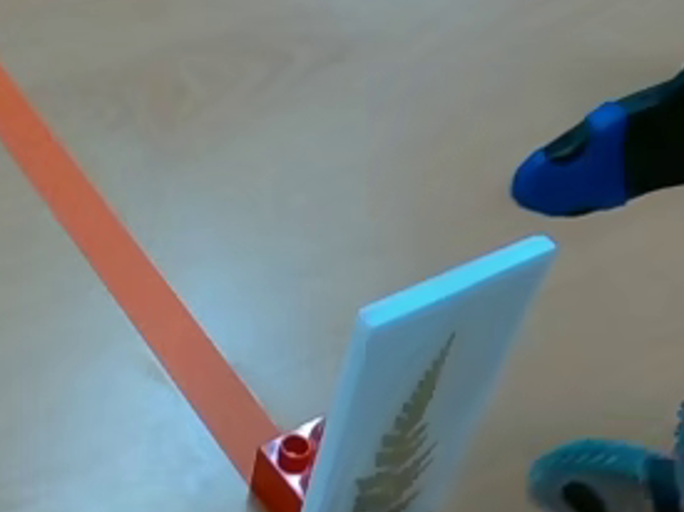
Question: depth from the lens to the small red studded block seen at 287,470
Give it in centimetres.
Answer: Roughly 28.0 cm

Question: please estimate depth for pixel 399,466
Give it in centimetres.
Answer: Roughly 25.0 cm

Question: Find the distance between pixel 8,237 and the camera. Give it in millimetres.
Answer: Roughly 331 mm

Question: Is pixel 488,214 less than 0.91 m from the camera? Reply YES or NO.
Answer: YES

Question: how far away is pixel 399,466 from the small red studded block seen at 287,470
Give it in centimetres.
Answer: Roughly 4.4 cm

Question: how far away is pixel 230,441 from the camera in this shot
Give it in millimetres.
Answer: Roughly 297 mm

